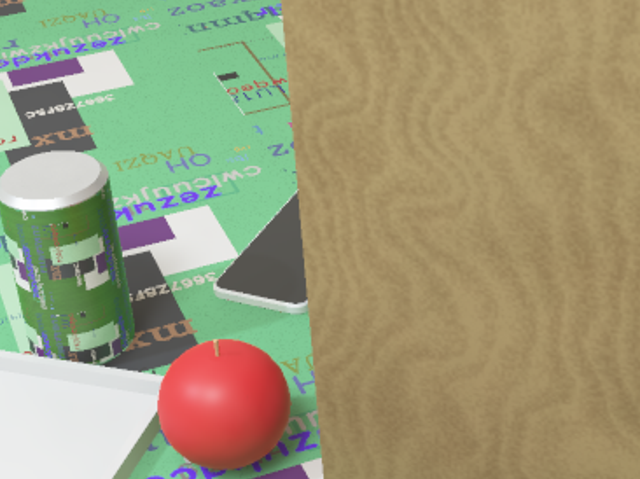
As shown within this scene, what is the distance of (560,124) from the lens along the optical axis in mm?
604

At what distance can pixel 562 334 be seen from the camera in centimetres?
66.0

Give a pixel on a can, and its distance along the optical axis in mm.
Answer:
[67,256], 857 mm

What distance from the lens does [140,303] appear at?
962mm

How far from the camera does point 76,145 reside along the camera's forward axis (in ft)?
3.782

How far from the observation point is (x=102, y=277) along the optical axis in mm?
876
